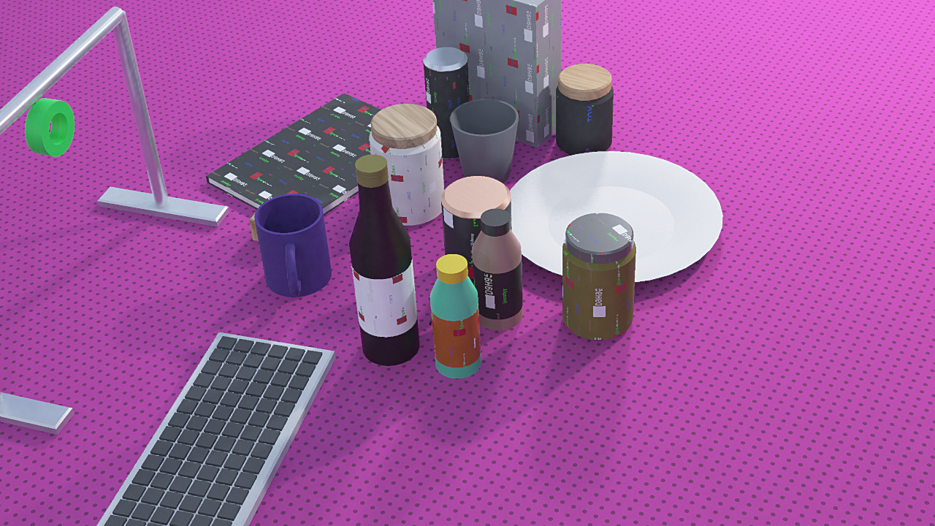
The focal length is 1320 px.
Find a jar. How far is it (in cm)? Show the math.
Location: (598, 276)
Opposite edges: (599, 212), (599, 340)
Apparent size = 340 - 212 = 128 px
Physical size ≈ 13.1 cm
Depth = focal length × physical size / apparent size = 1320 × 13.1 / 128 = 135.1 cm
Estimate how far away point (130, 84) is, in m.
1.47
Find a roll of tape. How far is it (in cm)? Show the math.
Location: (42, 124)
Opposite edges: (45, 154), (54, 99)
Apparent size = √((54 - 45)² + (154 - 99)²) = 56 px
Physical size ≈ 5.5 cm
Depth = focal length × physical size / apparent size = 1320 × 5.5 / 56 = 129.6 cm
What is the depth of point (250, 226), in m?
1.55
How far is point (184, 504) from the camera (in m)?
1.20
